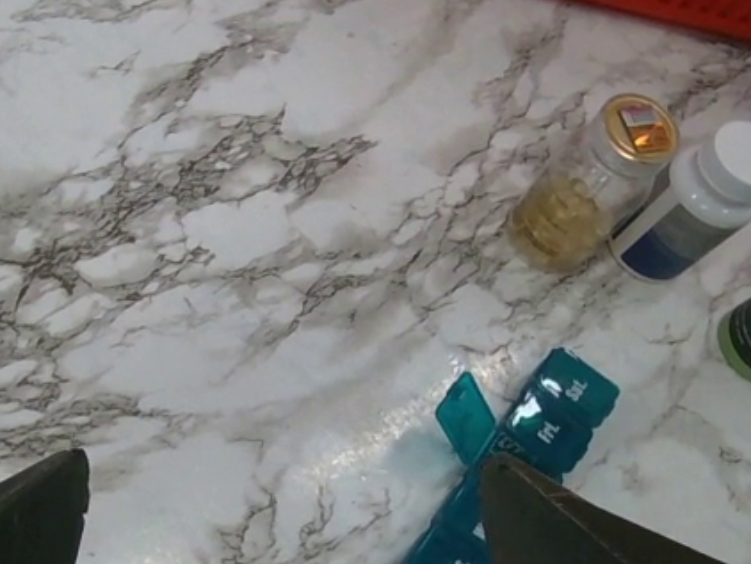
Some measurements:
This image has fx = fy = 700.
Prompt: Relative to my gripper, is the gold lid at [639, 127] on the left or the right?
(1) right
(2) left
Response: (1)

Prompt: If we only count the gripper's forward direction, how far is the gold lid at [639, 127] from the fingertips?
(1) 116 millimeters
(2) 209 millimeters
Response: (2)

